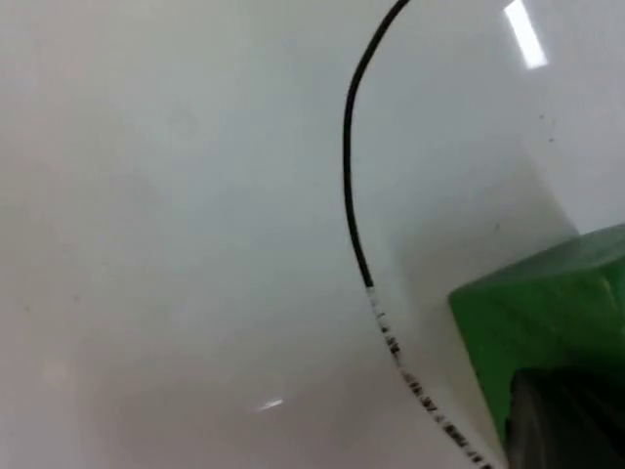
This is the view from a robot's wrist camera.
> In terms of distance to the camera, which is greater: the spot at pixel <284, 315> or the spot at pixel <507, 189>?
The spot at pixel <507, 189>.
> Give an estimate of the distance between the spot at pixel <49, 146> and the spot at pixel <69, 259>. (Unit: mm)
25 mm.
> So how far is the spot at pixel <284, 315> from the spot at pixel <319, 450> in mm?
33 mm.
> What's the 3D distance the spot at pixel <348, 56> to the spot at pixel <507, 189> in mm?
59 mm.
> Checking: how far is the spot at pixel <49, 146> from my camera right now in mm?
131 mm.
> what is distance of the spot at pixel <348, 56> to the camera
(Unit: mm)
162 mm.
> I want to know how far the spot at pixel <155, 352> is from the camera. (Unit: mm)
132 mm.
